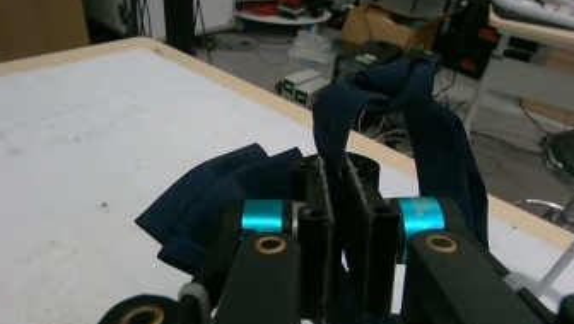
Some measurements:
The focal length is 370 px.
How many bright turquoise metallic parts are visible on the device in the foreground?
There are two bright turquoise metallic parts visible on the device.

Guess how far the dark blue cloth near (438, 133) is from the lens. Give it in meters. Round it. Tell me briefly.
In camera coordinates, the dark blue cloth near (438, 133) has a depth of 0.1 metres.

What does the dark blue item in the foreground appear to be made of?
It appears to be made of woven fabric.

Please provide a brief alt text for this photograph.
Robotic gripper holding dark blue fabric

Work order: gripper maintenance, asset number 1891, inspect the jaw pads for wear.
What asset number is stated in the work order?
The asset number stated in the work order is 1891.

